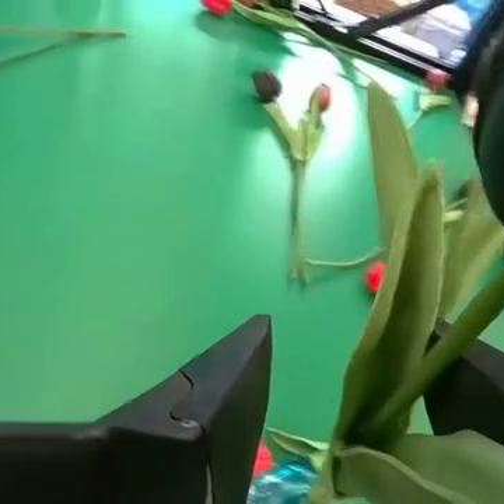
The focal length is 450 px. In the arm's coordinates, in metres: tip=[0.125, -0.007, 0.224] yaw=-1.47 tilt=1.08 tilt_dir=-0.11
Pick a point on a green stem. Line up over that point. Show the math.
Green stem: at (392, 408)
Going straight down, the gripper lands at: (334, 335)
Error right in the picture ≈ 0.008 m
Error up in the picture ≈ -0.020 m
Picture right, in the arm's axes = (cos(yaw), sin(yaw)) = (cos(-1.47), sin(-1.47)) = (0.101, -0.995)
Picture up, in the arm's axes = (-sin(yaw), cos(yaw)) = (0.995, 0.101)
Move = error right · picture right + error up · picture up = 0.008 · (0.101, -0.995) + (-0.020) · (0.995, 0.101) = (-0.019, -0.010) m
New position = tip + move = (0.125, -0.007) + (-0.019, -0.010) = (0.106, -0.017) m
Length of the move = √((-0.019)² + (-0.010)²) = 0.021 m
Lined up to begin with (within 0.02 m)? 0.021 ≥ 0.02, so no
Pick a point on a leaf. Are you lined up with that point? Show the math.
Leaf: at (458, 468)
Going straight down, the gripper lands at: (334, 335)
Error right in the picture ≈ 0.012 m
Error up in the picture ≈ -0.034 m
Picture right, in the arm's axes = (cos(yaw), sin(yaw)) = (cos(-1.47), sin(-1.47)) = (0.101, -0.995)
Picture up, in the arm's axes = (-sin(yaw), cos(yaw)) = (0.995, 0.101)
Move = error right · picture right + error up · picture up = 0.012 · (0.101, -0.995) + (-0.034) · (0.995, 0.101) = (-0.033, -0.015) m
New position = tip + move = (0.125, -0.007) + (-0.033, -0.015) = (0.092, -0.022) m
Length of the move = √((-0.033)² + (-0.015)²) = 0.036 m
Lined up (within 0.02 m)? 0.036 ≥ 0.02, so no
